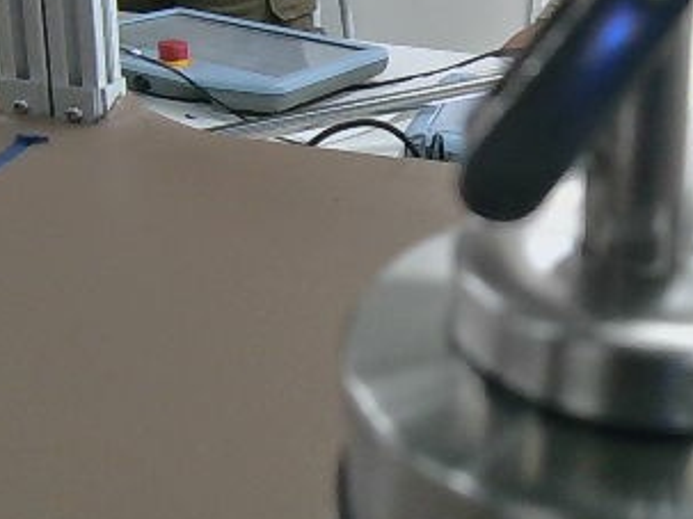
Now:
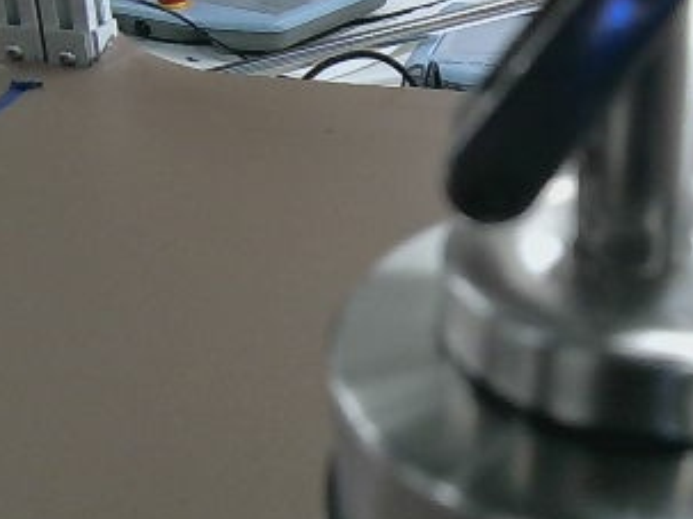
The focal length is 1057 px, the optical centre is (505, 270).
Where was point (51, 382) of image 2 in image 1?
[53, 449]
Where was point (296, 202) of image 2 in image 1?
[303, 270]
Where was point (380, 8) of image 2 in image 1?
[379, 74]
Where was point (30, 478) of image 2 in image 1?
out of view
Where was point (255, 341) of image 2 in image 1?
[262, 413]
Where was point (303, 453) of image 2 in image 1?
out of view
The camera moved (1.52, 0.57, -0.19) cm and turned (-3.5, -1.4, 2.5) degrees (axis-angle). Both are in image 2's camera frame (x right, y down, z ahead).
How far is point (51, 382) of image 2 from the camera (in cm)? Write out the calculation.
In image 1: (53, 449)
Lens distortion: small
Without the rotation = (53, 449) rotated by (3.5, 1.4, -2.5) degrees = (94, 400)
Shift in x = 94 - 51 = 43 px
Pixels from centre = 94 - 505 = -411 px
Depth = (focal length * move right - pixels from centre * move ahead) / shift = (1057 * 1.52 - (-411) * (-0.19)) / 43 = (1606.64 - 78.09) / 43 = 1528.55 / 43 = 35.5 cm
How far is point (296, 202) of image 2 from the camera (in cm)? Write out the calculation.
In image 1: (303, 270)
Lens distortion: small
Without the rotation = (303, 270) rotated by (3.5, 1.4, -2.5) degrees = (328, 214)
Shift in x = 328 - 296 = 32 px
Pixels from centre = 328 - 505 = -177 px
Depth = (focal length * move right - pixels from centre * move ahead) / shift = (1057 * 1.52 - (-177) * (-0.19)) / 32 = (1606.64 - 33.63) / 32 = 1573.01 / 32 = 49.2 cm
